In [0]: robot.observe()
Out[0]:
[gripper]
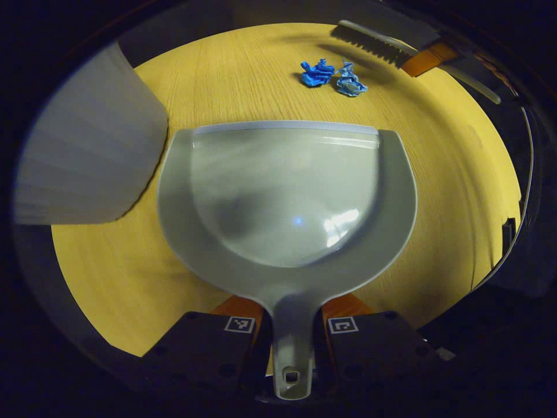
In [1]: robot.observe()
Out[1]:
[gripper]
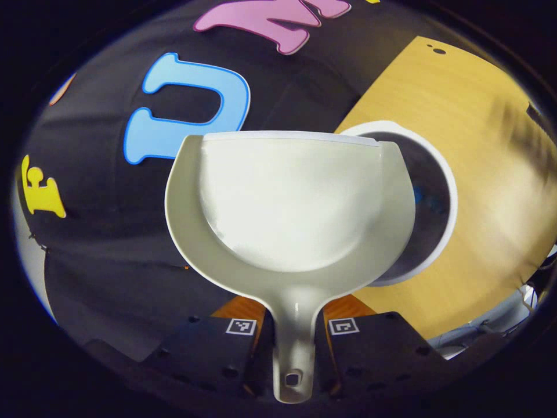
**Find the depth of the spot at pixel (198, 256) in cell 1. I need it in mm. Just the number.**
120

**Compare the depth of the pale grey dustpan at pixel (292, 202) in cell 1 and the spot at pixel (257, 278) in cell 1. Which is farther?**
pale grey dustpan at pixel (292, 202) in cell 1

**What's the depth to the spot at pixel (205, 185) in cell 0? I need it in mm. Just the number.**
155

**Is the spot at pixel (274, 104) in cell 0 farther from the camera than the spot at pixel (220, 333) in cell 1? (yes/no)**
yes

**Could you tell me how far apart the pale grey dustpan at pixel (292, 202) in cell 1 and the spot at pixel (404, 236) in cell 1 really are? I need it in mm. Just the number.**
95

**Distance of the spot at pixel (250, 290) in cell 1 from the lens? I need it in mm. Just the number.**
109

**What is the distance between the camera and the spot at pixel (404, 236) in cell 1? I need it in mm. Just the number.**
113

